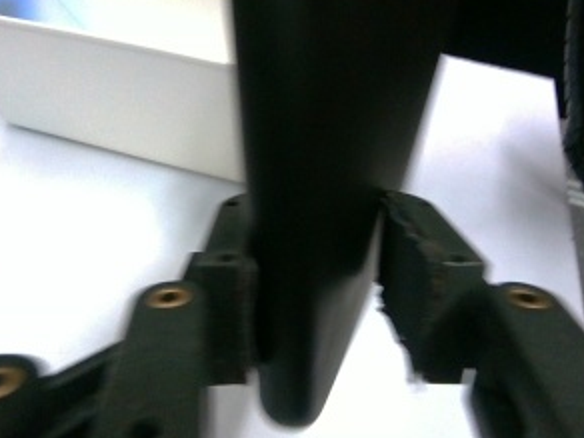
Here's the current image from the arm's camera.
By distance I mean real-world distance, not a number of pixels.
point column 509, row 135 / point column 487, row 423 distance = 338mm.
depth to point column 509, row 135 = 359mm.
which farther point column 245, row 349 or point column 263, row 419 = Point column 263, row 419.
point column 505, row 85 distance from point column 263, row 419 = 368mm.
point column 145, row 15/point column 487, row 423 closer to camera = Point column 487, row 423.
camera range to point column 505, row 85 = 408mm.
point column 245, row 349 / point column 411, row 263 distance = 36mm.
